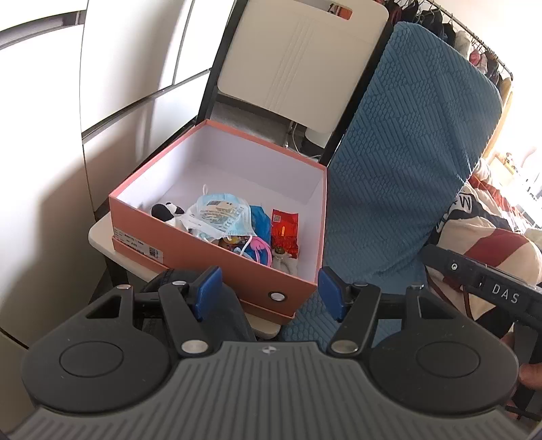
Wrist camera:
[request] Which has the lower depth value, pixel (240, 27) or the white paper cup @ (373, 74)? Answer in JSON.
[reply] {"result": null}
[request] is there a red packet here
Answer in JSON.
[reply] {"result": true}
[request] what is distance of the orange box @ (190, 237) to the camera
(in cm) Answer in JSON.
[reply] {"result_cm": 30.7}
